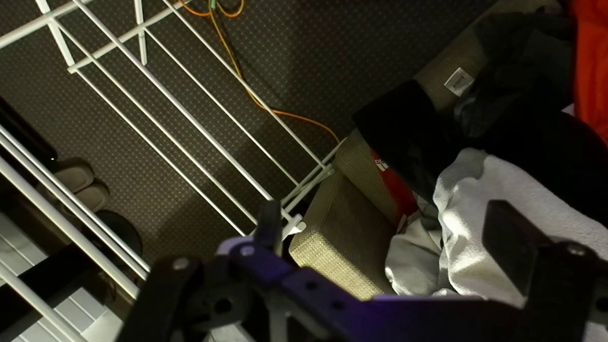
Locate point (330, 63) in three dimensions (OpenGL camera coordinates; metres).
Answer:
(0.089, 0.360, -1.262)

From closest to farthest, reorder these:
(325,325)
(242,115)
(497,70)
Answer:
(325,325) < (497,70) < (242,115)

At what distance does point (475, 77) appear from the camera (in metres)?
0.74

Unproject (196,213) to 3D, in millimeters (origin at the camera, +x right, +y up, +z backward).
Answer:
(-444, -175, -1561)

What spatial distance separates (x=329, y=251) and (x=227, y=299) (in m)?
0.63

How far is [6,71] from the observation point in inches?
60.31

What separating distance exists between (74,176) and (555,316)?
1820mm

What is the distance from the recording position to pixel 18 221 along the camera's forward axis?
5.212 ft

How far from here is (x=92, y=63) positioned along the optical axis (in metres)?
1.44

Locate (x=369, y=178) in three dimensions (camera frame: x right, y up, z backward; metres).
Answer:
(0.154, -0.017, -0.879)

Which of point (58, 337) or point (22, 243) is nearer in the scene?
point (58, 337)

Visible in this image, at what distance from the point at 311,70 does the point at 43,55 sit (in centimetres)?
103.6

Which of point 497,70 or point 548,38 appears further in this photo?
point 497,70

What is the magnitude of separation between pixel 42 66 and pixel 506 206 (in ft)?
5.82

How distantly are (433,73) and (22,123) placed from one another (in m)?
1.63

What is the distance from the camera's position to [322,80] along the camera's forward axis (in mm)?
1287

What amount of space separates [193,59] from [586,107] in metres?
1.19

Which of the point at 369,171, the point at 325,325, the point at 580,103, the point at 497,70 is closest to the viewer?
the point at 325,325

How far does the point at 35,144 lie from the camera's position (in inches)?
61.93

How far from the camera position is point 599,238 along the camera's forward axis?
0.39 metres

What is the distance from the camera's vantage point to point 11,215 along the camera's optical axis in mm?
1588

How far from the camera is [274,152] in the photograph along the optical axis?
55.51 inches

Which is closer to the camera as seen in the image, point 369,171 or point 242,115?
point 369,171
